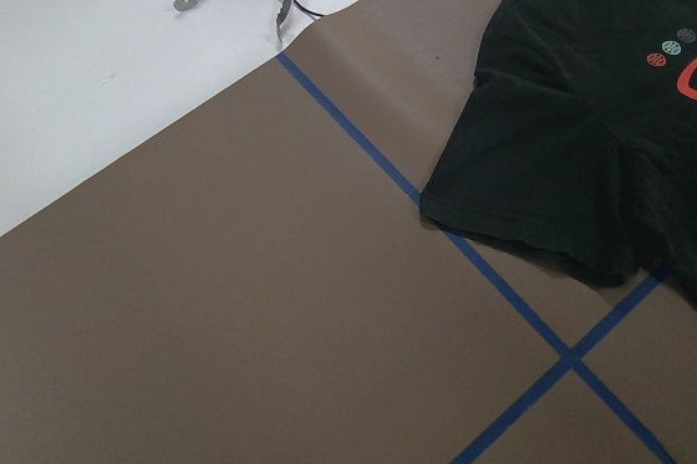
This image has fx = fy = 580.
The sleeve at column 525, row 183 is roughly 160 mm across.
As far as I can tell, the sleeve at column 525, row 183 is 520 mm from the camera.
